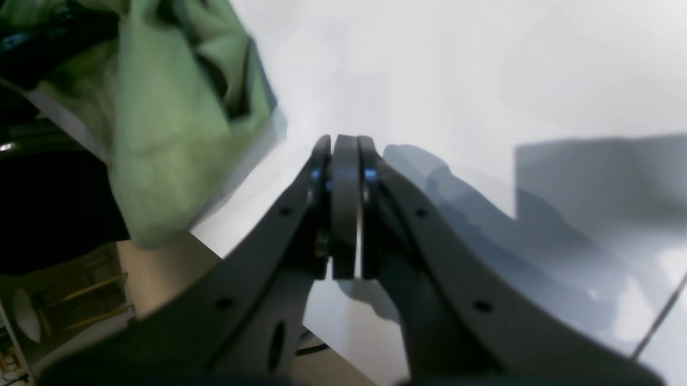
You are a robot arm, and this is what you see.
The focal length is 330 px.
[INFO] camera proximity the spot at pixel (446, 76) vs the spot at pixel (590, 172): spot at pixel (590, 172)
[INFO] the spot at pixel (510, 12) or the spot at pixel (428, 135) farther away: spot at pixel (428, 135)
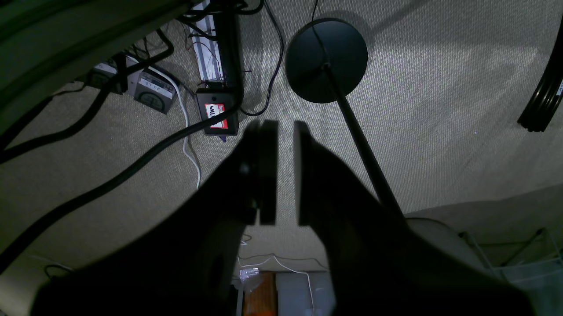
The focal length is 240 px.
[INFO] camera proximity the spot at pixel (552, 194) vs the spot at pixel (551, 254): spot at pixel (552, 194)
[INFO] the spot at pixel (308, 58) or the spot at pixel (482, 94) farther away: spot at pixel (482, 94)
